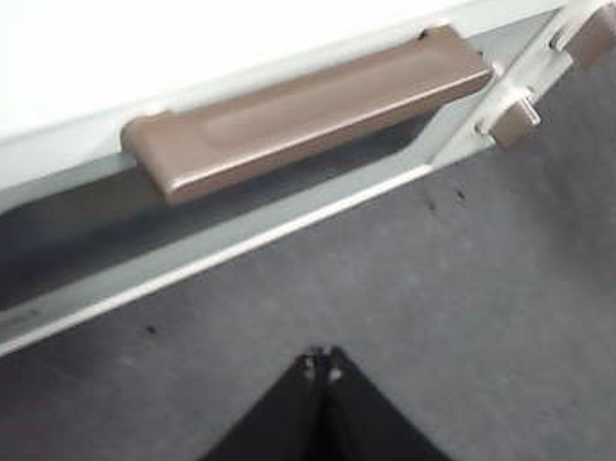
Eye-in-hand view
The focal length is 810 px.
Need to align with the cream-white oven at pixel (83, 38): what's my horizontal and vertical correction? In cm, please. -> left 7.0 centimeters and up 3.5 centimeters
Along the direction of approach, how far does the cream-white oven lie ahead of the tips? In cm, please. -> 13.2 centimeters
